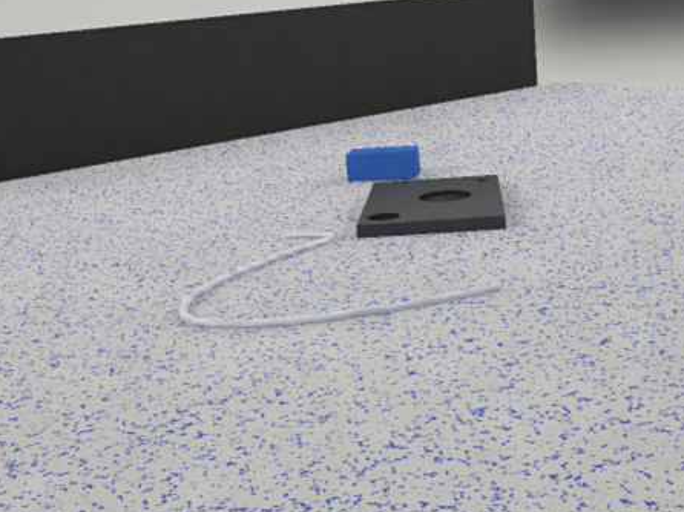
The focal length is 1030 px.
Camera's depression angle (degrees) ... 15°
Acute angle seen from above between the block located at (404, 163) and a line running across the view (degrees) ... 10°
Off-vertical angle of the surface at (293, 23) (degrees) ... 0°
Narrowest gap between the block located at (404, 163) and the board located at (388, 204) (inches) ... 1.9 inches
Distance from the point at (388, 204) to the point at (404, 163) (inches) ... 5.2 inches
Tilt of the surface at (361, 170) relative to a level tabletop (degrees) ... 90°
